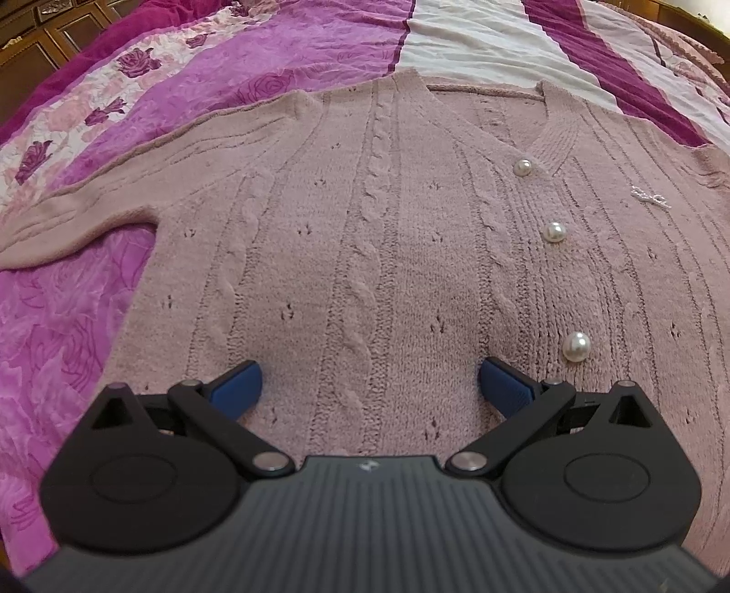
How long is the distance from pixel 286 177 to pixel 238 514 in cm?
21.1

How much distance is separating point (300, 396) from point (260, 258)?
77 mm

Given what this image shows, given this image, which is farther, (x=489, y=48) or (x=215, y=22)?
(x=215, y=22)

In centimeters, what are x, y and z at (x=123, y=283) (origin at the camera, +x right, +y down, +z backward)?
(-15.1, 0.2, -16.8)

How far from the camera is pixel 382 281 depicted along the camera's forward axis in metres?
0.161

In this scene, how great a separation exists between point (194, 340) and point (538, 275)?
17.4 centimetres

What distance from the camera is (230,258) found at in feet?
0.575

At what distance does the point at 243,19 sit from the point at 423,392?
115.9 cm

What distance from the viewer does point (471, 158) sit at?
22.3 cm

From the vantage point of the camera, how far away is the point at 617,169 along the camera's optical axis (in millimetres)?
212

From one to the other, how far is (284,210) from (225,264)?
4.9 centimetres

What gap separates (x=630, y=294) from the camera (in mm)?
142

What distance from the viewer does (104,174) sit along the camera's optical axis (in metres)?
0.262

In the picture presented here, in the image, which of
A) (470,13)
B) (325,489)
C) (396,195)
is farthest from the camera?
(470,13)

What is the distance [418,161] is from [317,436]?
0.185 m

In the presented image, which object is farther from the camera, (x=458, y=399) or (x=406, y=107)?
(x=406, y=107)

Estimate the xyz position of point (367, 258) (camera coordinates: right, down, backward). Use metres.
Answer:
(-0.001, -0.011, -0.169)

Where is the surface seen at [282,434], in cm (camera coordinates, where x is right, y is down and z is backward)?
(-3.6, 6.4, -12.7)

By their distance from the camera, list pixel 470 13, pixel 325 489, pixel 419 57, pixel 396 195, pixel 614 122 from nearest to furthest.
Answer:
pixel 325 489 < pixel 396 195 < pixel 614 122 < pixel 419 57 < pixel 470 13

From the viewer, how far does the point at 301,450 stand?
0.122 metres

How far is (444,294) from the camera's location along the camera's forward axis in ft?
0.506

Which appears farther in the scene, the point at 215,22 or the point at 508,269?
the point at 215,22

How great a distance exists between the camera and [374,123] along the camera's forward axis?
0.852ft
